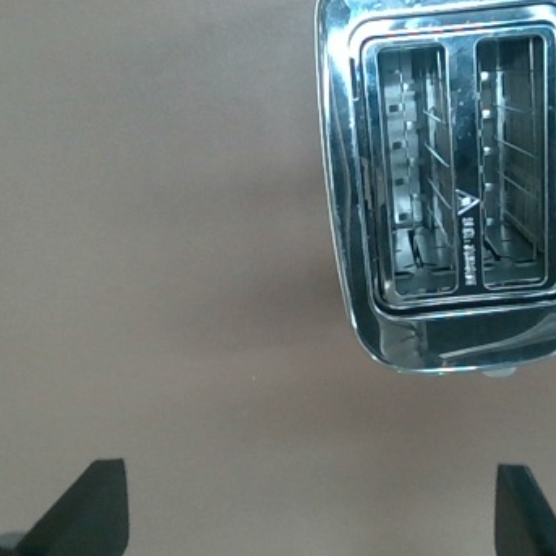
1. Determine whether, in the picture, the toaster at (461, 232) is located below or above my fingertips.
Above.
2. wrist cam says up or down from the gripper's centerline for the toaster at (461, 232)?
Up.
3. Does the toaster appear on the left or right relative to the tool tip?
Right.
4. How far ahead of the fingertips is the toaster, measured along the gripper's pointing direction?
19.7 centimetres.
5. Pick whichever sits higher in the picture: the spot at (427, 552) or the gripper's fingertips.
The gripper's fingertips.
